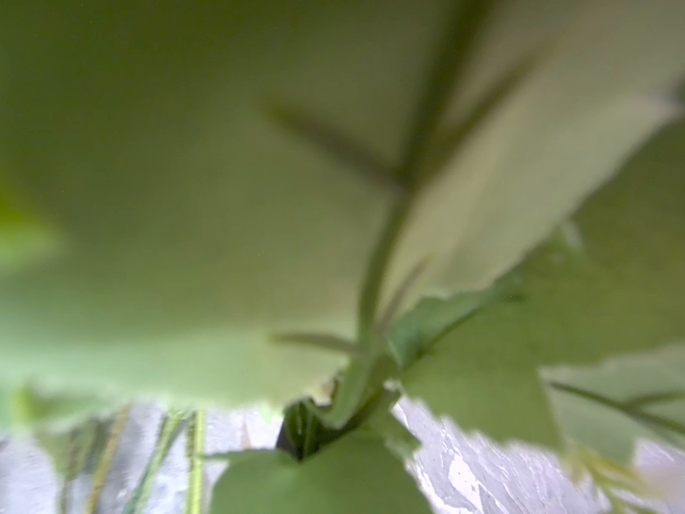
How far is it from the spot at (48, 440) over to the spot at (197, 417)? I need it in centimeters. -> roughly 14.5 centimeters
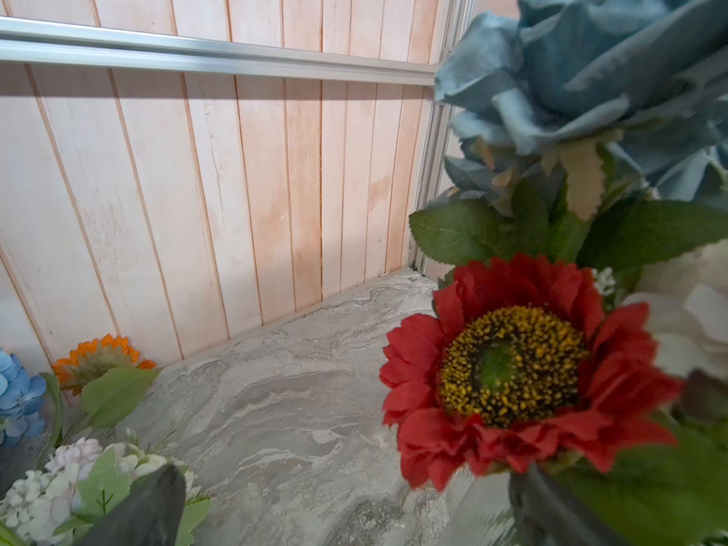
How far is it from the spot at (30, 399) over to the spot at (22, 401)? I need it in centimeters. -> roughly 0.7 centimeters
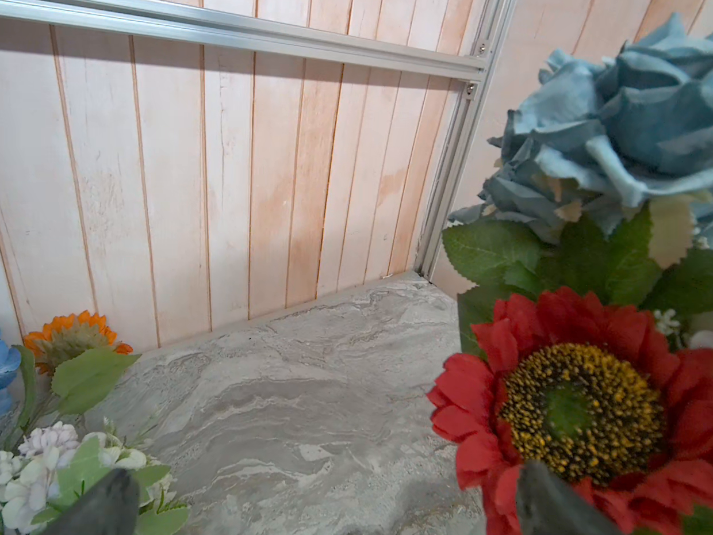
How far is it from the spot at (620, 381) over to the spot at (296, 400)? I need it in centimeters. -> roughly 39.6 centimeters
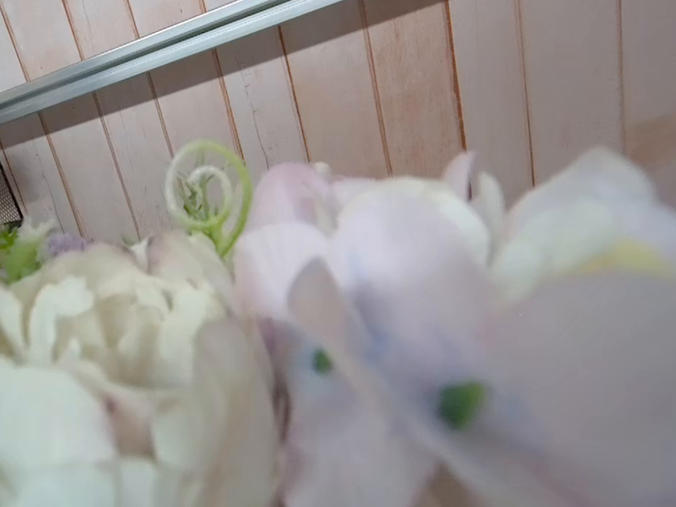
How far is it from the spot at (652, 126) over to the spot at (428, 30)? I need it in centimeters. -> roughly 19.7 centimeters
